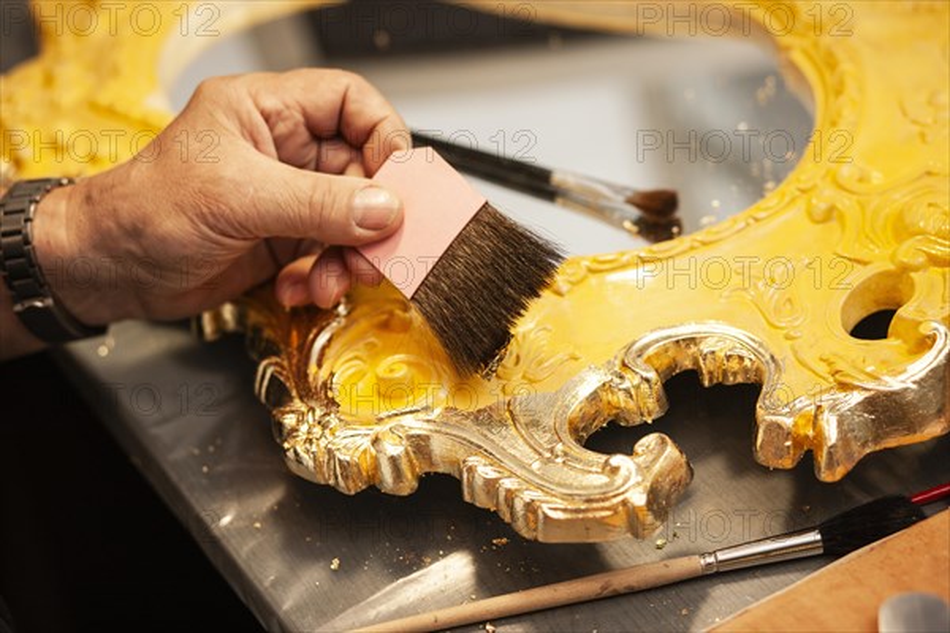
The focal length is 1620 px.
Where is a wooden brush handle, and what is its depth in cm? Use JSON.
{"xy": [493, 166], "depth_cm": 79.9}
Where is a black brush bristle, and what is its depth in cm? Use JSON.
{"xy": [485, 287], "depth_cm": 67.0}
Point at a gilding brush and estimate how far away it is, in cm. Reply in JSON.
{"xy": [564, 189], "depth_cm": 78.4}
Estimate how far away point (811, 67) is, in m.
0.823
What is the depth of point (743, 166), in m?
0.786
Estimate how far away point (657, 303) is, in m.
0.697
